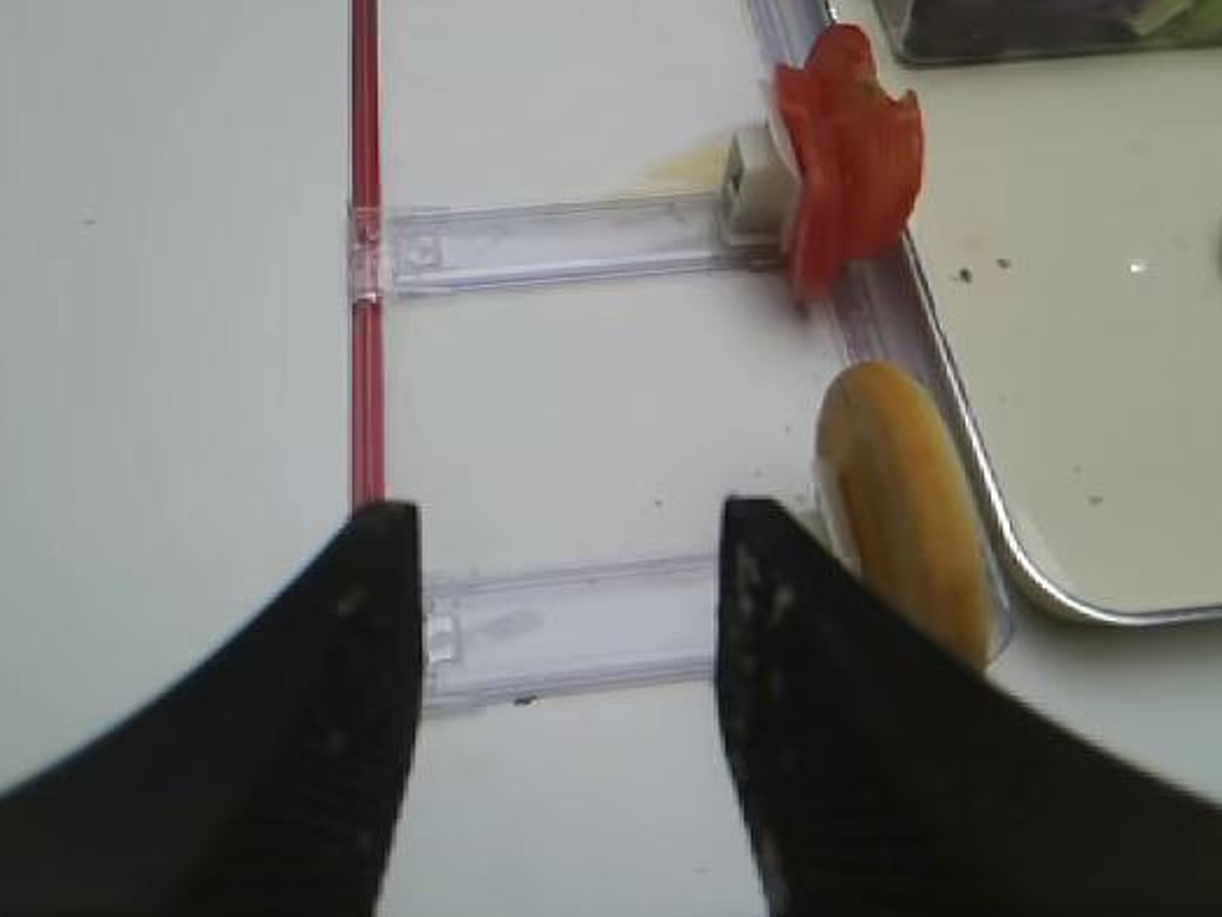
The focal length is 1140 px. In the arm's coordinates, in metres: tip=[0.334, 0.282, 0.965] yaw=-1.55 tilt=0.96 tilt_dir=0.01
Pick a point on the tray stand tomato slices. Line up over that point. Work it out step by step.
Tray stand tomato slices: pixel (847, 162)
Spot straight below the gripper: (561, 877)
Offset right in the image ≈ 0.093 m
Offset up in the image ≈ 0.200 m
Image right, in the arm's axes = (cos(yaw), sin(yaw)) = (cos(-1.55), sin(-1.55)) = (0.021, -1.000)
Image up, in the arm's axes = (-sin(yaw), cos(yaw)) = (1.000, 0.021)
Move = offset right * image right + offset up * image up = 0.093 * (0.021, -1.000) + 0.200 * (1.000, 0.021) = (0.202, -0.089) m
Target = tip + move = (0.334, 0.282) + (0.202, -0.089) = (0.536, 0.193) m
Distance to move = sqrt(0.202^2 + (-0.089)^2) = 0.221 m
Lined up already (within 0.02 m)? 0.221 >= 0.02, so no
